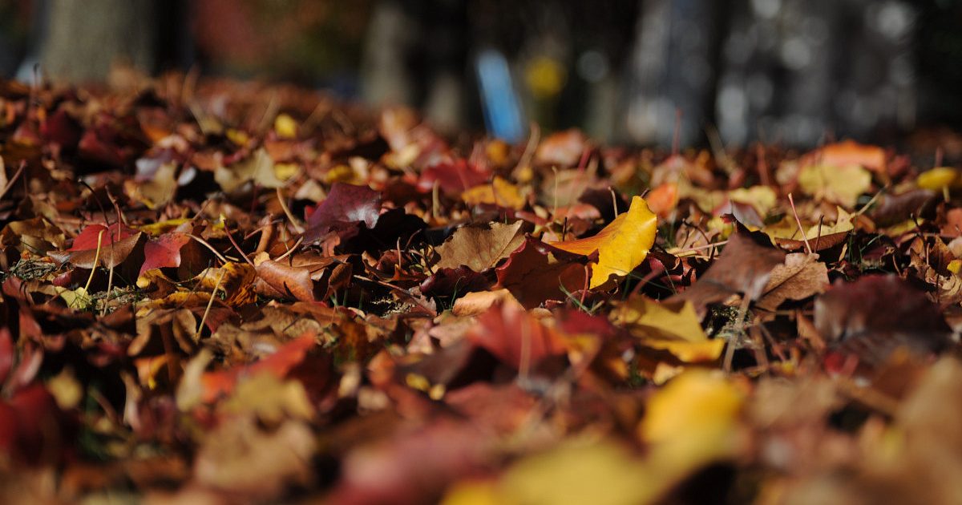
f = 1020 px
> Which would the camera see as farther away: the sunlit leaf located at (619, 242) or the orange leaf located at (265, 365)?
The sunlit leaf.
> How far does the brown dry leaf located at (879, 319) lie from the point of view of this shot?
61.3 centimeters.
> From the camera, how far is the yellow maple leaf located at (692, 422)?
47.0 centimeters.
